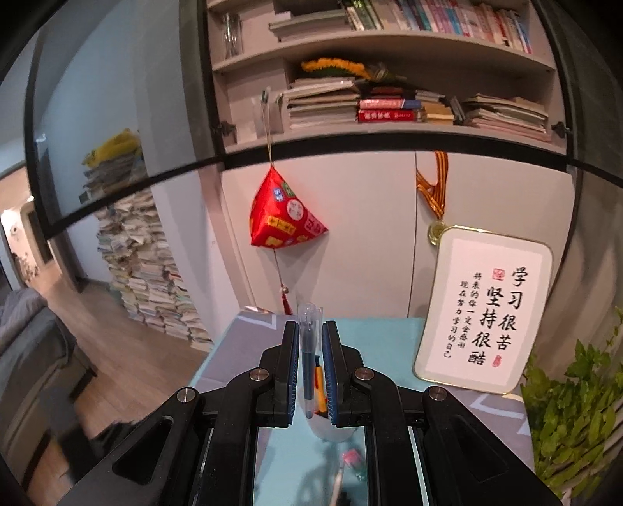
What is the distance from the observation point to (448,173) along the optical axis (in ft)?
1.513

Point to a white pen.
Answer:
[336,483]

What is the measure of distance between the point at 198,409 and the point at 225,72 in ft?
2.617

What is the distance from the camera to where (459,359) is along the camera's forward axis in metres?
0.293

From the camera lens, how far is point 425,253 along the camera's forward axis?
0.579 meters

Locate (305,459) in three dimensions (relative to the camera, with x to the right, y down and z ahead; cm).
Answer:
(-0.6, 26.1, 24.7)

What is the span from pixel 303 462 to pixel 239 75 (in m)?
0.896

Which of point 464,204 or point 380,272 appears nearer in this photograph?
point 464,204

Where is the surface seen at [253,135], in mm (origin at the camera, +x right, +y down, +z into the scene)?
(-165, -382, 615)

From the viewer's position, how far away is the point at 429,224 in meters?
0.539

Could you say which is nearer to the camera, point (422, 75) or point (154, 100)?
point (154, 100)

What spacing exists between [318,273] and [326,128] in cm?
40.0

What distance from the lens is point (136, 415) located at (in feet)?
2.470

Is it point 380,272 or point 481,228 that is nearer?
point 481,228

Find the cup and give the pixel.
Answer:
[331, 430]

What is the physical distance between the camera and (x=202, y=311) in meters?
0.858

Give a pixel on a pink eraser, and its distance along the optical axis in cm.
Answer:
(349, 457), 23.5 cm

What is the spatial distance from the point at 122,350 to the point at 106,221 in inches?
32.18

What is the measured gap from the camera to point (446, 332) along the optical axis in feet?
1.000

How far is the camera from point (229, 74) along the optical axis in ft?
1.709
